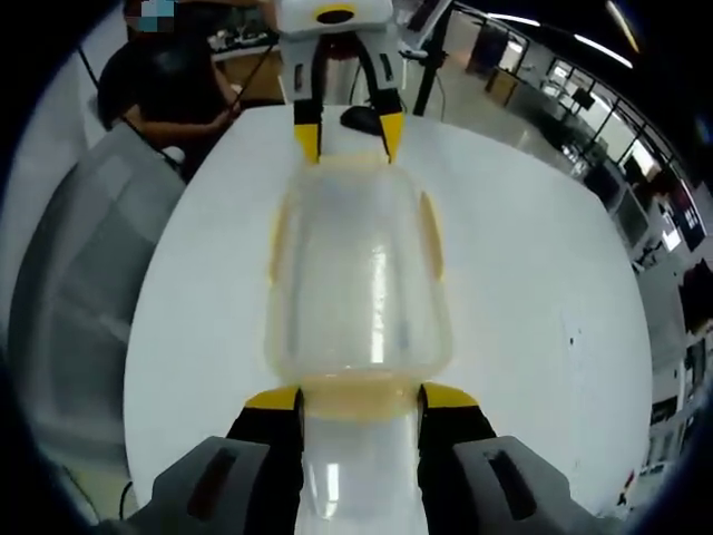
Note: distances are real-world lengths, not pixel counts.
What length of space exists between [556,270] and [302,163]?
0.439 metres

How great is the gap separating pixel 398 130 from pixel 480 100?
432.2 cm

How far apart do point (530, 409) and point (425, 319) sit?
7.38 inches

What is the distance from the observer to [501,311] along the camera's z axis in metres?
0.242

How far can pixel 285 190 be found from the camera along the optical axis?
0.286 metres

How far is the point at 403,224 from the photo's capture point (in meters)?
0.238

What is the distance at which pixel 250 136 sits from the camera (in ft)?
1.130

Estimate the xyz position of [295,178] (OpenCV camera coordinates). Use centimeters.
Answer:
(-8.7, -12.9, 29.4)

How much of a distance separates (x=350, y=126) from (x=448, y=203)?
0.233 metres

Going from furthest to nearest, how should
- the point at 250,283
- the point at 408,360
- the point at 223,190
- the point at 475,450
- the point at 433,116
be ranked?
the point at 433,116, the point at 223,190, the point at 250,283, the point at 408,360, the point at 475,450

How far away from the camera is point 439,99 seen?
2.324 m

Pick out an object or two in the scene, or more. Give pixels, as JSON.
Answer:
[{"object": "person", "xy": [167, 100]}, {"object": "grey mesh chair", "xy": [67, 290]}, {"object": "clear plastic food container", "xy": [359, 279]}]

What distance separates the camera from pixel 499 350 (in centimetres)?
22.0

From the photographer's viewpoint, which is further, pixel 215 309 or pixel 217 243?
pixel 217 243

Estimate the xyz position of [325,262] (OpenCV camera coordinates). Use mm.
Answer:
(-30, -10, 208)

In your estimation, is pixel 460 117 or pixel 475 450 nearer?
pixel 475 450

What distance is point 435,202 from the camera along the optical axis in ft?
1.008

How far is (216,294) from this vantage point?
213mm
